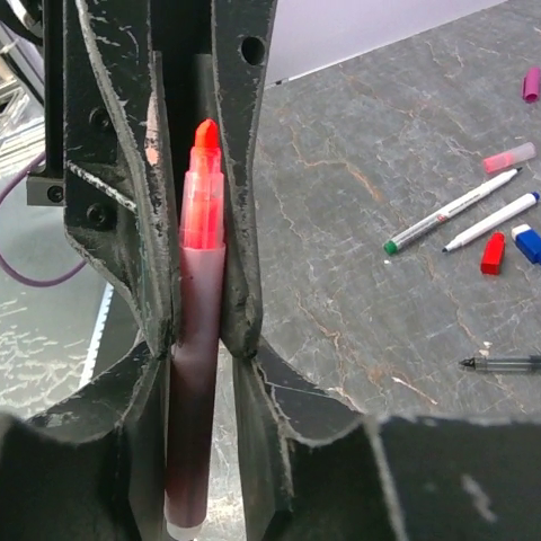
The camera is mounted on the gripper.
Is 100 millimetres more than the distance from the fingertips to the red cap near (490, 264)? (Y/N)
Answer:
N
